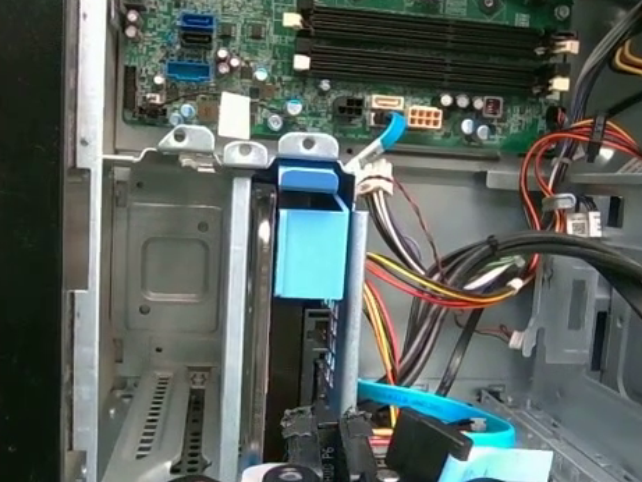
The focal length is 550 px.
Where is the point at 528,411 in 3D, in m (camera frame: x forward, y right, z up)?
(0.332, 0.122, -0.100)

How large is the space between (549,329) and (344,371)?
0.517 ft

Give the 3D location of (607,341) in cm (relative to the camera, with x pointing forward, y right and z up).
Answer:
(29.0, 14.6, -5.2)

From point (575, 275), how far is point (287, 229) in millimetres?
190

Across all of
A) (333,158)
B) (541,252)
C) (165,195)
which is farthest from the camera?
(165,195)

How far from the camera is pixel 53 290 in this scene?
13.3cm

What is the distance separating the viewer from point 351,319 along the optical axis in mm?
174

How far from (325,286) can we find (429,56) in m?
0.186

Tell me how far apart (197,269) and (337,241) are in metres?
0.165

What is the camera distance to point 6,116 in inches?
4.97

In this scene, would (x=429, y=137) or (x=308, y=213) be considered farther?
(x=429, y=137)

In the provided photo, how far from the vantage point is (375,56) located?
0.294 m

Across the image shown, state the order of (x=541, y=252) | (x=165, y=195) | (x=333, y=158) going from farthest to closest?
(x=165, y=195), (x=541, y=252), (x=333, y=158)

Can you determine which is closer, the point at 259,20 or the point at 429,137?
the point at 259,20

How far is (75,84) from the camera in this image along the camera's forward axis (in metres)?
0.135

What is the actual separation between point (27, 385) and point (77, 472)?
3.0cm

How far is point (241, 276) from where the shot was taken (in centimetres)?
16.2

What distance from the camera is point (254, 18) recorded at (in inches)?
11.18

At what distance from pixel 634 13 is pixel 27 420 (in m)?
0.348

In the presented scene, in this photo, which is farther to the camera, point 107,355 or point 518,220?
point 518,220

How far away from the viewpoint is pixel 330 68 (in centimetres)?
29.0

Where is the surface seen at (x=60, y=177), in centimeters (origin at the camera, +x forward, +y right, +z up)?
(13.0, -6.4, 1.5)

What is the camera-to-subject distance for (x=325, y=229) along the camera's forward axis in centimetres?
16.1
